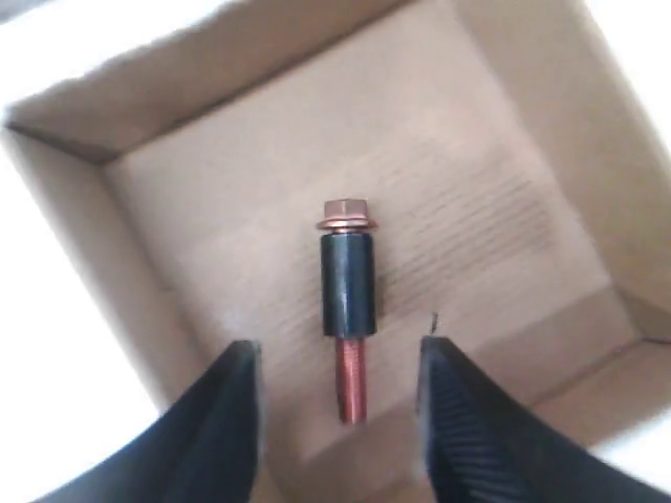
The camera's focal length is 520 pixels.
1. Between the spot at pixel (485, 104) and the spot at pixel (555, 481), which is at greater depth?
the spot at pixel (485, 104)
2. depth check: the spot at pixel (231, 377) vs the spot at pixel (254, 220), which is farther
the spot at pixel (254, 220)
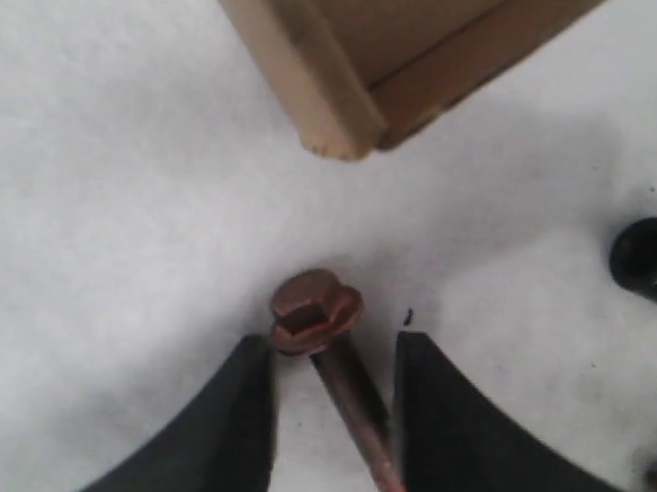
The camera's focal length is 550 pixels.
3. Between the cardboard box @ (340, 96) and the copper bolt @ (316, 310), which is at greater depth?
the copper bolt
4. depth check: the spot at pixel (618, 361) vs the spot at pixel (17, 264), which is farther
the spot at pixel (618, 361)
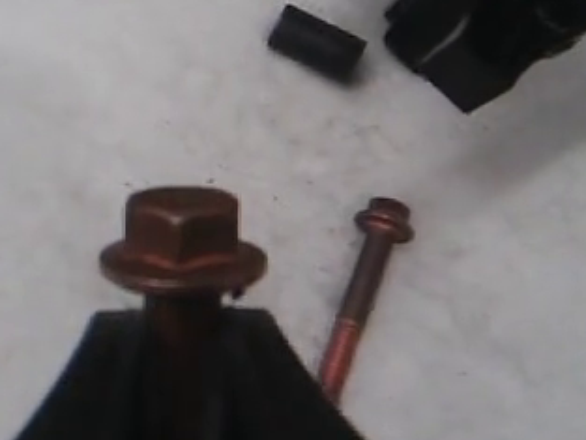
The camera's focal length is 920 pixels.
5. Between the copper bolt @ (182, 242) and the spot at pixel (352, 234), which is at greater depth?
the spot at pixel (352, 234)
